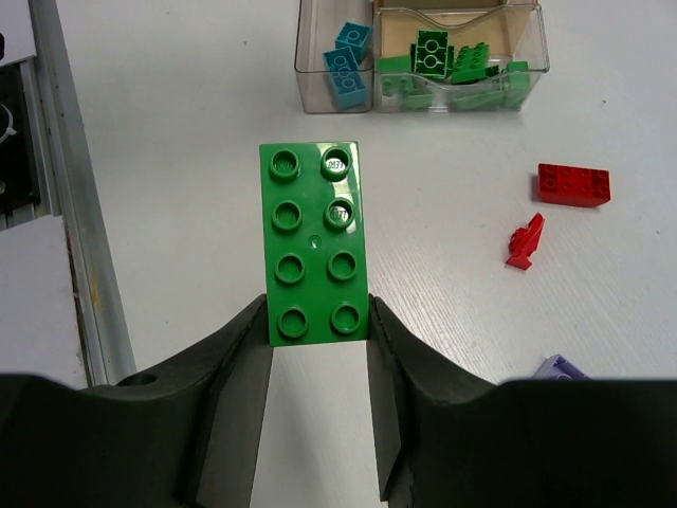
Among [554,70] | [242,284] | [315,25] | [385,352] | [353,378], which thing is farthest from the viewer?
[315,25]

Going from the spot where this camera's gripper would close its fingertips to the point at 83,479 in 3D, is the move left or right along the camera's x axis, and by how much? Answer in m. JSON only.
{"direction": "left", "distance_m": 0.021}

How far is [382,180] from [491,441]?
39.2 cm

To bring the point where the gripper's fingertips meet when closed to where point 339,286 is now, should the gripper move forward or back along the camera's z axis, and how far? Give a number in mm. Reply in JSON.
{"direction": "back", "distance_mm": 20}

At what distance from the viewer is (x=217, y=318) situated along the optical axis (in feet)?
1.229

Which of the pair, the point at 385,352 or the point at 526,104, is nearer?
the point at 385,352

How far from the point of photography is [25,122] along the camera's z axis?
18.42 inches

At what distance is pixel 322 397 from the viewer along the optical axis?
34.4 cm

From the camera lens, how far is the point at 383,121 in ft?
1.455

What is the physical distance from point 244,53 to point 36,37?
0.280 m

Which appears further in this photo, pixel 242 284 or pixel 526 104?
pixel 526 104

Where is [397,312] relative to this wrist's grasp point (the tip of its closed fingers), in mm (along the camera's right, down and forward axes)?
(58, 30, 218)

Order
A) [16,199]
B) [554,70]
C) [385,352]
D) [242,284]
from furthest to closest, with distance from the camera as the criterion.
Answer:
1. [554,70]
2. [16,199]
3. [242,284]
4. [385,352]

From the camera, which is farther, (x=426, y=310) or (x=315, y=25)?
(x=315, y=25)

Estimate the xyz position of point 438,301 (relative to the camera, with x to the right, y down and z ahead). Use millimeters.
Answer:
(88, 36, 368)

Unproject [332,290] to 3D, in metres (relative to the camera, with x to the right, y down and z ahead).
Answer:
(-0.002, 0.009, 0.129)

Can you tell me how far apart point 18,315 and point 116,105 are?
25.3cm

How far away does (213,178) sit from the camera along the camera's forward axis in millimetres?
430

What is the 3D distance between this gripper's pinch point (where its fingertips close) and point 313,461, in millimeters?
228

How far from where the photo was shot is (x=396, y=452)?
73 mm

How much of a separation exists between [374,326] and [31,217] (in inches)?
17.98

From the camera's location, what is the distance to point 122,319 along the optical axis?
38.0cm

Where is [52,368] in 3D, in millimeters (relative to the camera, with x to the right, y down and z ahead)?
(-253, 96, 361)

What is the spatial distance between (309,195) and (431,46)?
0.366 m

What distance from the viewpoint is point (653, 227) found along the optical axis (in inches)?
14.98

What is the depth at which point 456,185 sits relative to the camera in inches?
16.10

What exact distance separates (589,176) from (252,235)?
323 mm
